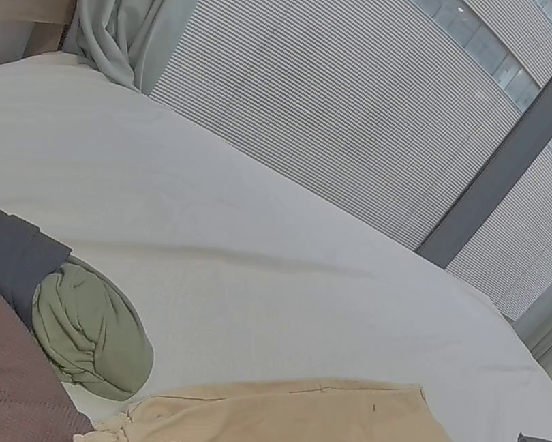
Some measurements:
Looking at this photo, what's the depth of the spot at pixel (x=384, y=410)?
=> About 40.6 centimeters.
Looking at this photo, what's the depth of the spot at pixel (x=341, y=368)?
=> About 45.6 centimeters.
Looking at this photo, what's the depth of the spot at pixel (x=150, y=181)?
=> About 61.7 centimeters.
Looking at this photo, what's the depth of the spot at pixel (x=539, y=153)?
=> About 121.7 centimeters.
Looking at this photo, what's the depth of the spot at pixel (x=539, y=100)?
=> About 123.3 centimeters.
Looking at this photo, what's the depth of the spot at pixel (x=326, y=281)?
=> About 66.3 centimeters.
